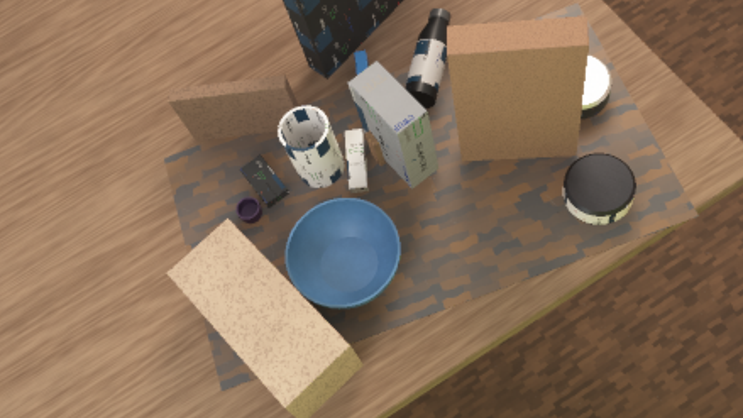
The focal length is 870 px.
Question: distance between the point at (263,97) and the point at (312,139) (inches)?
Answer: 3.5 inches

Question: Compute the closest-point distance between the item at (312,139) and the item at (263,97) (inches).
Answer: 1.3 inches

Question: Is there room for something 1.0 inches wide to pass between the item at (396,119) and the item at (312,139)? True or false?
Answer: true

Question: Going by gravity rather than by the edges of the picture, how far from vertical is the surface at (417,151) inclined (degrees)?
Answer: 0 degrees

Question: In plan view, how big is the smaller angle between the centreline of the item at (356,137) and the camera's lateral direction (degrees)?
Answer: 85 degrees

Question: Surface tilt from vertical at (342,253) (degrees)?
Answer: 90 degrees

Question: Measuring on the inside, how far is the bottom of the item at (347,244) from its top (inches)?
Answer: 1.8 inches

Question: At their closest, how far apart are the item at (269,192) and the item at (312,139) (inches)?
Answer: 0.9 inches

